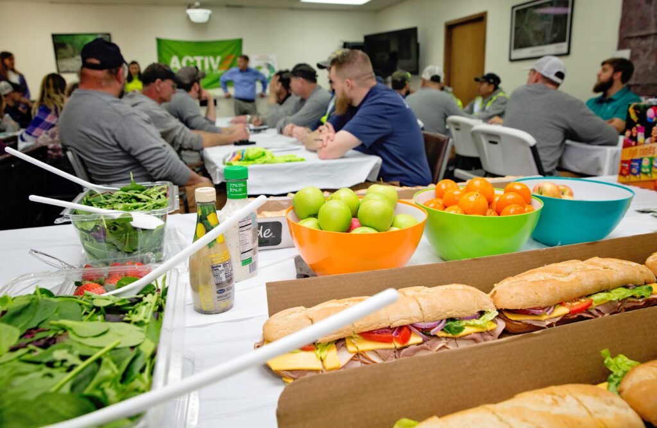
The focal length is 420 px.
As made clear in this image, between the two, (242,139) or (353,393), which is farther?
(242,139)

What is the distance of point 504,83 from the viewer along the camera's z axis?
6.43 metres

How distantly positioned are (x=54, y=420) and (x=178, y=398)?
19cm

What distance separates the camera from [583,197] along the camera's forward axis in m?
1.34

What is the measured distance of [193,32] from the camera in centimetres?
912

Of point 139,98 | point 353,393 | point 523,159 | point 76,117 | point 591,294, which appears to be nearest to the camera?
point 353,393

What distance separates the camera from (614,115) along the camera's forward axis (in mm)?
4270

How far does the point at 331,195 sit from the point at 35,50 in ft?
32.6

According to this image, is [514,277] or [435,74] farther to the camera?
[435,74]

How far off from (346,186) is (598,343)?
6.71 ft

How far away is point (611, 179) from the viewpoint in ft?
6.01

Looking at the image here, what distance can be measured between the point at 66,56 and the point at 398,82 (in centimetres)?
712

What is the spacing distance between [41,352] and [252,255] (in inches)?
20.9

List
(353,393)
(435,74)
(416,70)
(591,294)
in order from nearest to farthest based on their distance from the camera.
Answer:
(353,393) → (591,294) → (435,74) → (416,70)

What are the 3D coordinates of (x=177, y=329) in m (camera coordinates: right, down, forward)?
(-0.21, 0.16, 0.59)

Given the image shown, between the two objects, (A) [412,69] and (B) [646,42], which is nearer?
(B) [646,42]

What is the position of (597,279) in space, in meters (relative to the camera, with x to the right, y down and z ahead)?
(0.51, 0.13, 0.80)

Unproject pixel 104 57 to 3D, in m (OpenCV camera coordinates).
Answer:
(-1.20, -0.84, 2.25)

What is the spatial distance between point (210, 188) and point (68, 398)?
47 cm

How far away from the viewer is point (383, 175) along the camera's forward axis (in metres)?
2.73

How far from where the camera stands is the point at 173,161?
254cm

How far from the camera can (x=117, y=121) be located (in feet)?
7.38

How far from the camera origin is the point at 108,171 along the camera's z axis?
238 cm
